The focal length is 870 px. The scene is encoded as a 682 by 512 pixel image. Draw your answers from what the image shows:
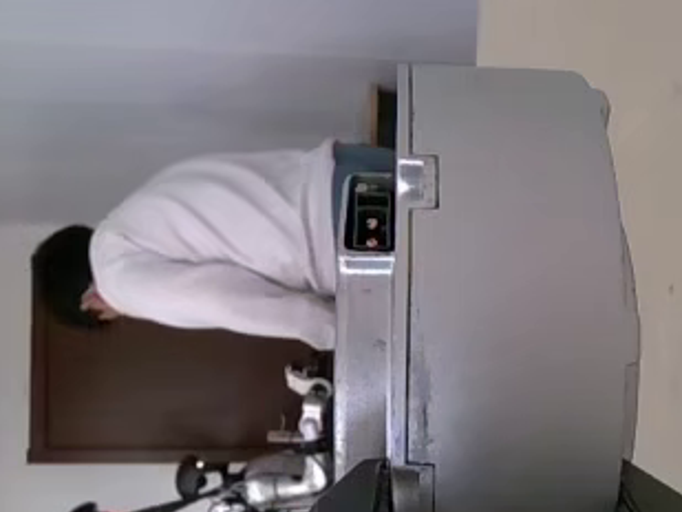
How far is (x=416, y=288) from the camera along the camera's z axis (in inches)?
3.65

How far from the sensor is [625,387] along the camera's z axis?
8.7 centimetres

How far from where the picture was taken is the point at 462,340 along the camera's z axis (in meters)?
0.09

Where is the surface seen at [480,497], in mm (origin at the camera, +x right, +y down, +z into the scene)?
(15, 25, 87)

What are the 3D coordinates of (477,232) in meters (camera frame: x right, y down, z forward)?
(0.015, -0.002, 0.095)

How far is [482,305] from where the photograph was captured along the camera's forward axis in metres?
0.09

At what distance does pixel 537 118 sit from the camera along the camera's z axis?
105mm

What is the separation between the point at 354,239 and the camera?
110 millimetres

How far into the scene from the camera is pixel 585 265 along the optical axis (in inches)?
3.63

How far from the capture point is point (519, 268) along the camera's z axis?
0.303ft

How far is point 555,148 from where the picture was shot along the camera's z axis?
10.2 cm

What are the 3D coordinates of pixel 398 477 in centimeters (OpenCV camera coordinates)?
(0.6, 2.3, 8.9)
